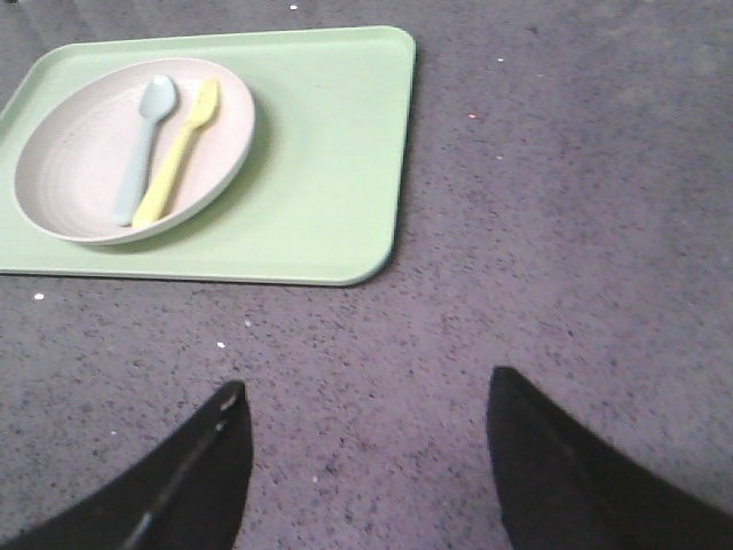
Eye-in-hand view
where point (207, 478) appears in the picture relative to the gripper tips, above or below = below
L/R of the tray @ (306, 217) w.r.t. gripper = left
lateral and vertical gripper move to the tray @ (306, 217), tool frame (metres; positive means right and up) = -0.046, -0.042
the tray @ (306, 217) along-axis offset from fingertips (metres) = 0.295
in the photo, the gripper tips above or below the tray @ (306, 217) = below
